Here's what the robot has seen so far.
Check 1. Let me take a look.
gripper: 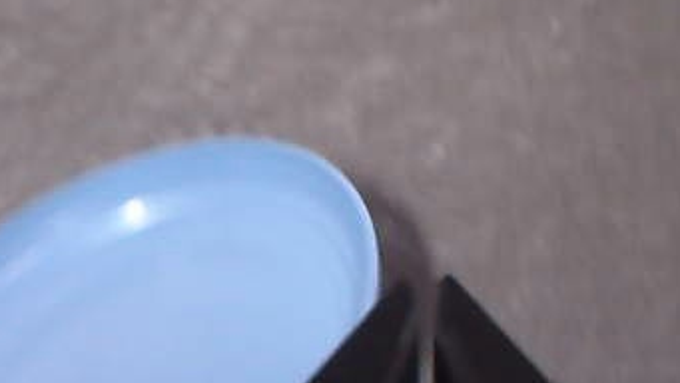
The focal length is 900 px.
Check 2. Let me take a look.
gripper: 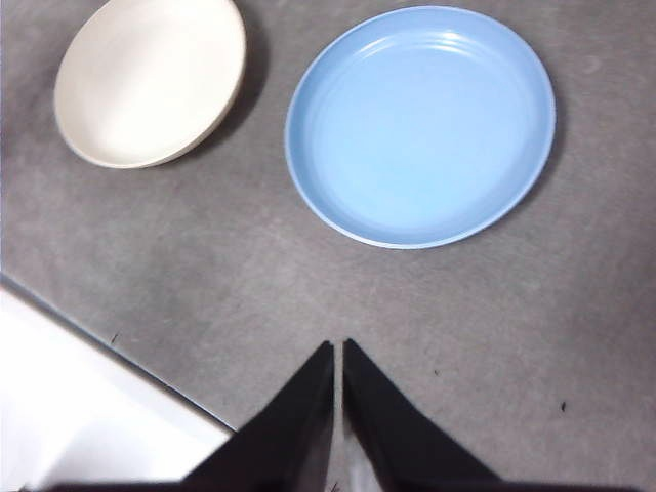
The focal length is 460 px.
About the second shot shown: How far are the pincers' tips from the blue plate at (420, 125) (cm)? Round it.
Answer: 29 cm
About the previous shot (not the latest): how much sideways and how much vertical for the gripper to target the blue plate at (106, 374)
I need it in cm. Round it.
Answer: left: 11 cm and down: 13 cm
